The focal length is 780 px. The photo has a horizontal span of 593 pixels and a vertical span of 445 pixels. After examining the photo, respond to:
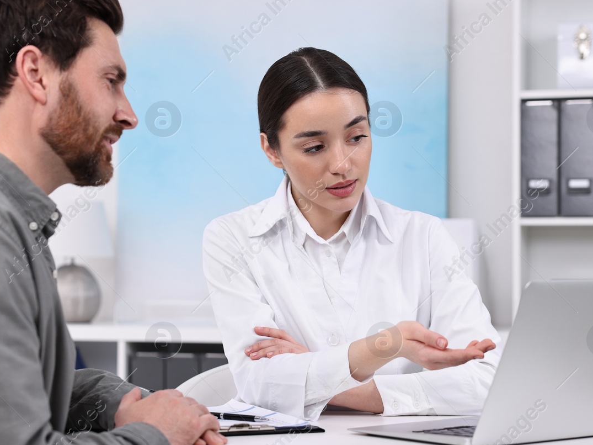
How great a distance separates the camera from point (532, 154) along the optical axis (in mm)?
2781

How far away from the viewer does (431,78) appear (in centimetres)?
309

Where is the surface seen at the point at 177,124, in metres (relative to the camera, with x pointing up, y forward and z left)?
(0.41, 3.26, 0.50)

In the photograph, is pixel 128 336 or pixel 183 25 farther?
pixel 183 25

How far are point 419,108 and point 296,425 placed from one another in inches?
83.4

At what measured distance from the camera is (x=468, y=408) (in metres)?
1.40

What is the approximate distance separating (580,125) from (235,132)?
132cm

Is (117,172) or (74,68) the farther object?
(117,172)

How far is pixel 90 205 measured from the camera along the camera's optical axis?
10.2 ft

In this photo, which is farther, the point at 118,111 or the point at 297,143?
the point at 297,143

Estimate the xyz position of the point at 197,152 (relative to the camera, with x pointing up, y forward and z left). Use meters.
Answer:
(0.29, 3.23, 0.41)

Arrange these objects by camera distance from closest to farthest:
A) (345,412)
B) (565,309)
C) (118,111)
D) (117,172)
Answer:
(565,309)
(118,111)
(345,412)
(117,172)

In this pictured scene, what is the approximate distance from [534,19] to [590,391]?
7.56ft

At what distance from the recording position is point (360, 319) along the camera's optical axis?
1696 mm

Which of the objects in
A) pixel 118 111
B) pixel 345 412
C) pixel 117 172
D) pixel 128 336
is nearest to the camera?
pixel 118 111

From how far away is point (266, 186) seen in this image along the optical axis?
125 inches

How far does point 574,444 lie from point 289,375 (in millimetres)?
519

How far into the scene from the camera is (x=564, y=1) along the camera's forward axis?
305cm

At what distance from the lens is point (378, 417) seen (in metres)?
1.36

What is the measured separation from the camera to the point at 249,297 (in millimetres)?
1643

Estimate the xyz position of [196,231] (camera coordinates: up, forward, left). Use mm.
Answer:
(-38, 3241, 414)

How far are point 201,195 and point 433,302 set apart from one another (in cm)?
170

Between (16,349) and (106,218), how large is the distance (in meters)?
2.36
